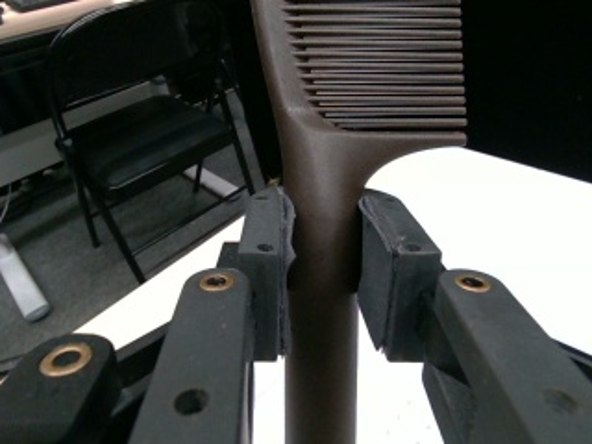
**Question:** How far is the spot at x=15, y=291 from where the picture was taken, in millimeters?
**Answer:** 1235 mm

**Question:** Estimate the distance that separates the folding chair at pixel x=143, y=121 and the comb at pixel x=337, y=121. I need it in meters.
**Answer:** 1.181 m

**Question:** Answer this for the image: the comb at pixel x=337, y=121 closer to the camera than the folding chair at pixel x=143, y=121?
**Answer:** yep

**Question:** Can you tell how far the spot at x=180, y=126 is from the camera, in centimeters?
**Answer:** 111.4 cm

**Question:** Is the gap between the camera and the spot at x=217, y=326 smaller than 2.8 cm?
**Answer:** nope

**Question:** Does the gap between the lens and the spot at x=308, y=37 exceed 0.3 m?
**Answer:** nope

